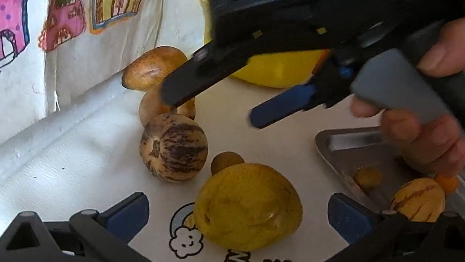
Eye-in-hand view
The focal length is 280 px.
Operator: Which direction should the brown fruit at x=147, y=71 be pushed, toward the camera or away from the camera, so it ends up the same distance from the lens as the big yellow fruit at x=247, y=207?
Robot: Toward the camera
Operator: Does moving the big yellow fruit at x=247, y=207 leftward, as the camera sees it, eat into the gap between it and the striped fruit at x=173, y=143?
Robot: Yes
Operator: Which side edge of the image, left or right, would the brown fruit at x=147, y=71 reach if pushed sideways along the longest route out?
Robot: Right
Operator: If a robot mixed up left and right and fetched what it thought was the right one of the striped fruit at x=173, y=143 and the big yellow fruit at x=247, y=207 in this image, which would it bring, the striped fruit at x=173, y=143 or the big yellow fruit at x=247, y=207?
Robot: The striped fruit
